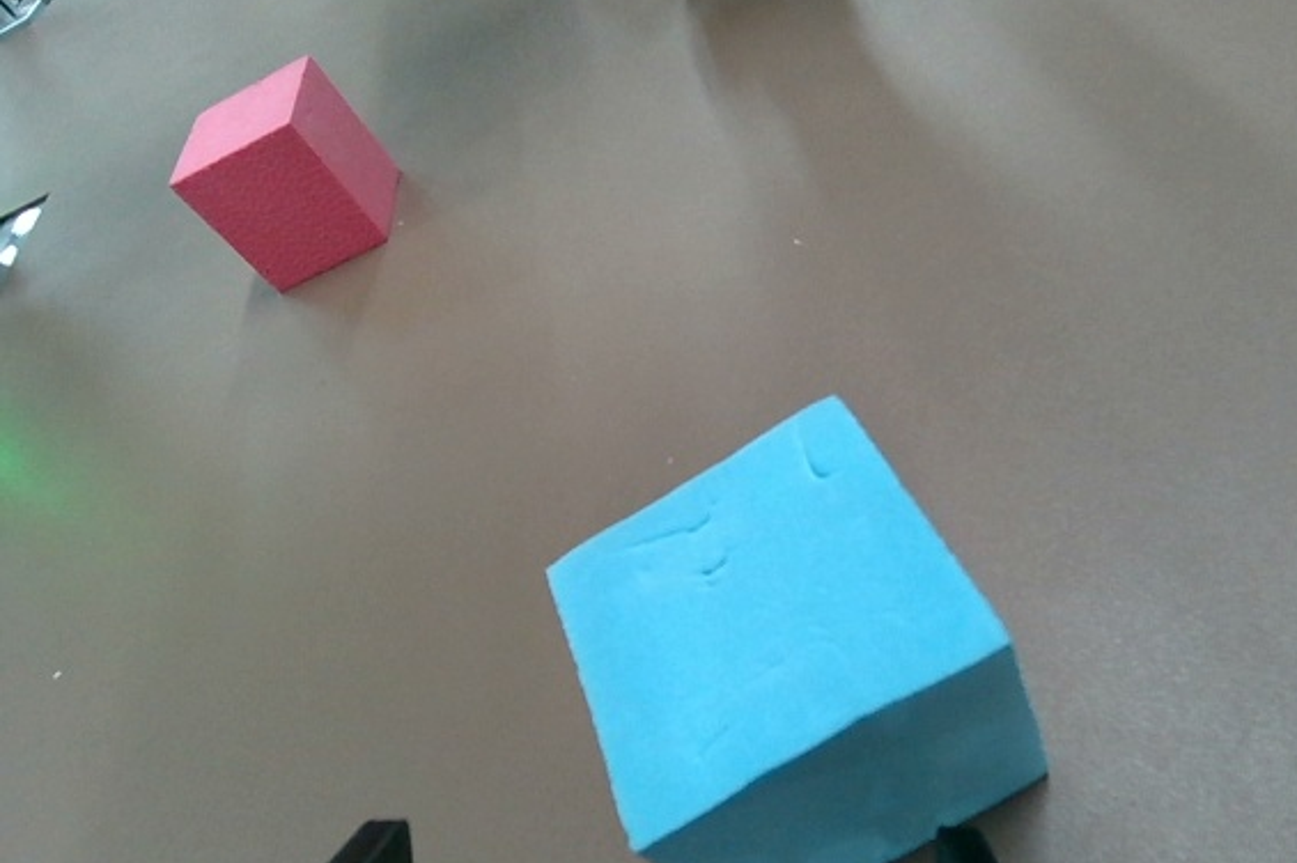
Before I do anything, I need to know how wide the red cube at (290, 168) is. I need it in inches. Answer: 3.2 in.
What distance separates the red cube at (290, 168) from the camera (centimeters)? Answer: 35.3 cm.
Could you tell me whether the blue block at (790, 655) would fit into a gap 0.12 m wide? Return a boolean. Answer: True
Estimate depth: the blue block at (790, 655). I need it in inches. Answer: 5.3 in.
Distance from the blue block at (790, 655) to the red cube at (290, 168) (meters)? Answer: 0.330 m.
